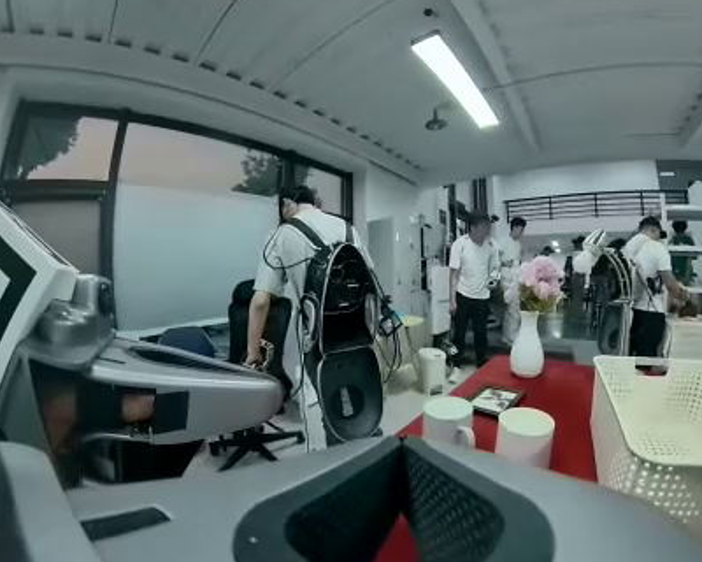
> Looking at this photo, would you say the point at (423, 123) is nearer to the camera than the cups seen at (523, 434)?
nope
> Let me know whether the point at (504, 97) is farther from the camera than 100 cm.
yep
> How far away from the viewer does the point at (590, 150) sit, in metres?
Roughly 2.322 m.
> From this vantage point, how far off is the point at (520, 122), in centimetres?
216.3 cm.
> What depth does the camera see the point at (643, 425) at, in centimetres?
It's 26.9 cm away.
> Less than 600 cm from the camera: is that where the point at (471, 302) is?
yep
